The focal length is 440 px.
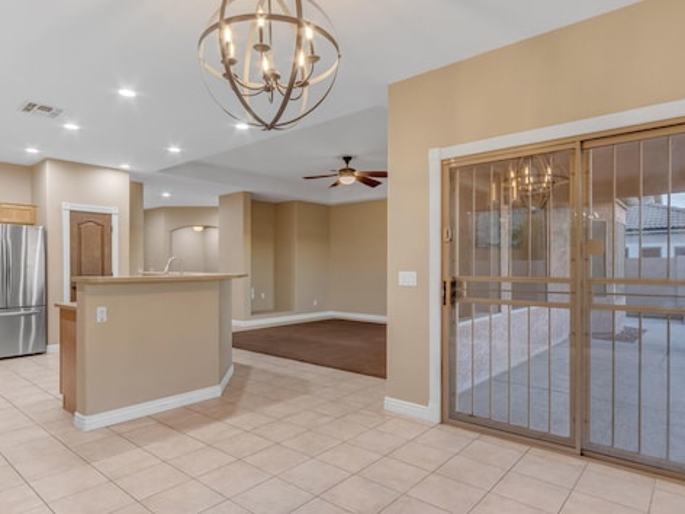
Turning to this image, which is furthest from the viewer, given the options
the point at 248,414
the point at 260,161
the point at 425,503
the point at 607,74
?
the point at 260,161

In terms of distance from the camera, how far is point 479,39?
3.12 metres

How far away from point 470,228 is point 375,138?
111 inches

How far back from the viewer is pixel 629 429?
2854 mm

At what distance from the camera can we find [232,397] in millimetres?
4037

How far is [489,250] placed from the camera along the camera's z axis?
11.1ft

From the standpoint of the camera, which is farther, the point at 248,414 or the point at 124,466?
the point at 248,414

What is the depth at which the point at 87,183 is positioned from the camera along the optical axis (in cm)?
632

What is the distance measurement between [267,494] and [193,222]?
9.75 metres

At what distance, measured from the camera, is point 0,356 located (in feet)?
17.6

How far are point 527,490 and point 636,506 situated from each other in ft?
1.68

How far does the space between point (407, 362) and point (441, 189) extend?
4.66 ft

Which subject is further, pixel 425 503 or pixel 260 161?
pixel 260 161

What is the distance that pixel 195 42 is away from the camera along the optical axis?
3.07m

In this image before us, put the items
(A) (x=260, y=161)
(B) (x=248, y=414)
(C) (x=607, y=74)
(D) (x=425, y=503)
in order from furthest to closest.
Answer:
1. (A) (x=260, y=161)
2. (B) (x=248, y=414)
3. (C) (x=607, y=74)
4. (D) (x=425, y=503)

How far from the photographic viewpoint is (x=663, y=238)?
2748mm

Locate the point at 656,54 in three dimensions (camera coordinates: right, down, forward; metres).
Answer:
(1.83, -1.18, 2.71)

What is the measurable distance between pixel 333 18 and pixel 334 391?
3.24 metres

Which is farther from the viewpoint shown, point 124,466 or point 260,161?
point 260,161

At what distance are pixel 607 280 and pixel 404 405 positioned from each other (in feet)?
5.73

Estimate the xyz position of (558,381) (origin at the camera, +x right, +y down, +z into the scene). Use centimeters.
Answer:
(146, 85, 306)

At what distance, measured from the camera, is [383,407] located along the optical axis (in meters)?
3.79

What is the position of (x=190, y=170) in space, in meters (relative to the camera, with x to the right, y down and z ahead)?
(-2.59, -1.46, 7.26)
